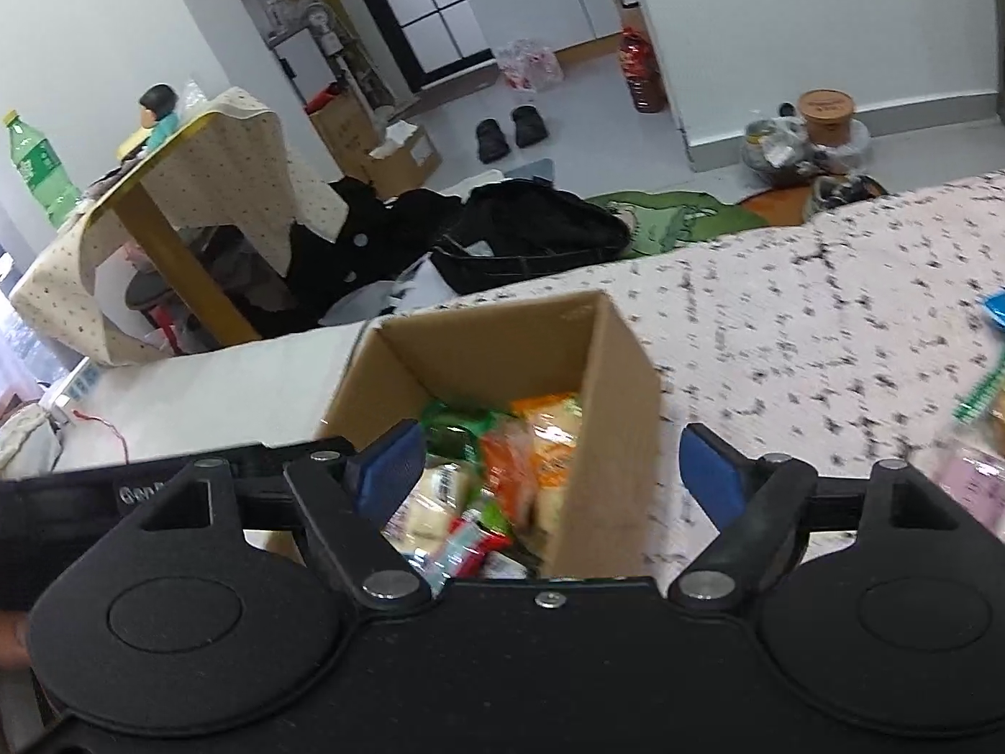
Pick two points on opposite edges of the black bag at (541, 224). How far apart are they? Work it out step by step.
Real span ≈ 38.1 cm
Endpoints: (432, 251), (605, 210)
Apparent span = √((605 - 432)² + (251 - 210)²) = 178 px
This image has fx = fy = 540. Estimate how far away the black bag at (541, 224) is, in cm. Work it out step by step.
Distance from the camera = focal length × real span / apparent span = 540 × 38.1 / 178 = 115.6 cm
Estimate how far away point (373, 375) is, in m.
0.310
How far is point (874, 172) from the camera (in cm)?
108.2
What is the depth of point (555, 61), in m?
2.152
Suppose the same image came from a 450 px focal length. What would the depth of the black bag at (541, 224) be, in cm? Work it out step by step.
Distance from the camera = focal length × real span / apparent span = 450 × 38.1 / 178 = 96.3 cm
